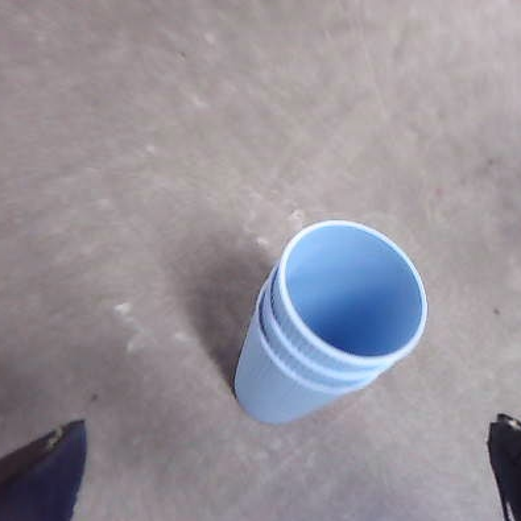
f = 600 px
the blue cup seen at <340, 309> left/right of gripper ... right
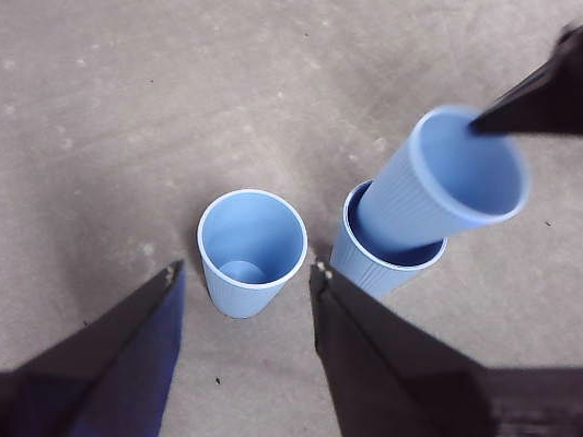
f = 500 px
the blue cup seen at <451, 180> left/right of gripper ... right
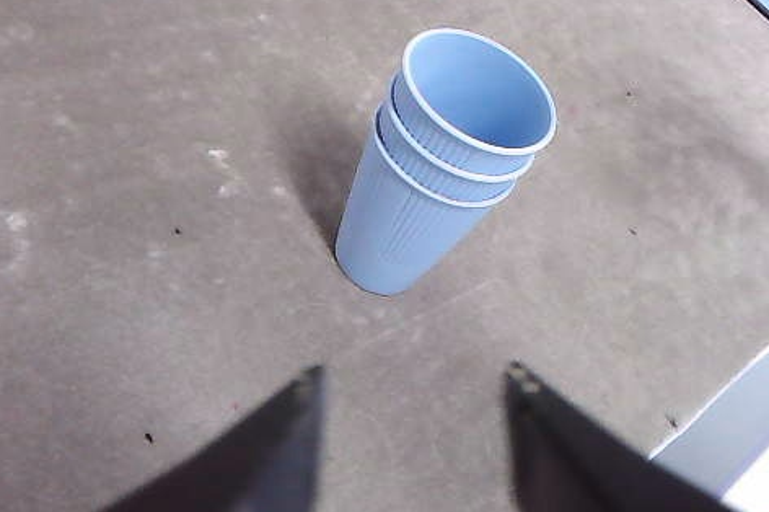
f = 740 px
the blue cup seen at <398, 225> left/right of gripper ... left
